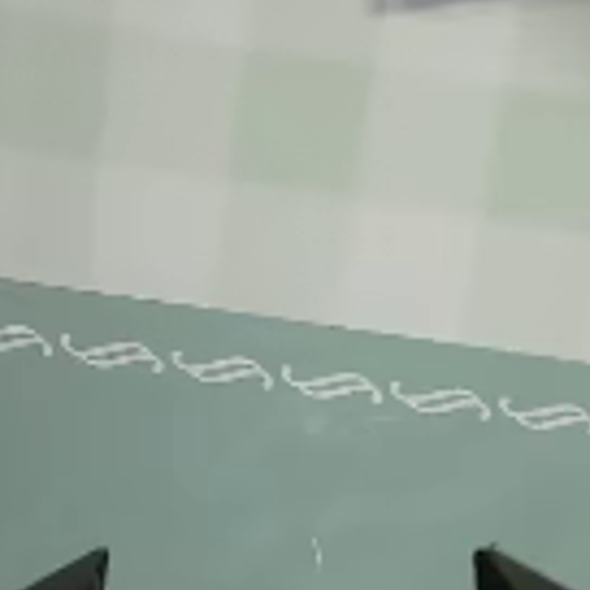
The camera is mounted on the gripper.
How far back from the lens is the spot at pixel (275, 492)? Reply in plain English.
0.326 meters, roughly.

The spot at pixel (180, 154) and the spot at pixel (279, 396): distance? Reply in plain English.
About 0.083 meters, straight-line.

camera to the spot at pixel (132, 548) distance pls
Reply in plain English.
Its depth is about 0.328 meters.

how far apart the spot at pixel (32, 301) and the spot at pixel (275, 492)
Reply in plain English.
The distance is about 0.100 meters.

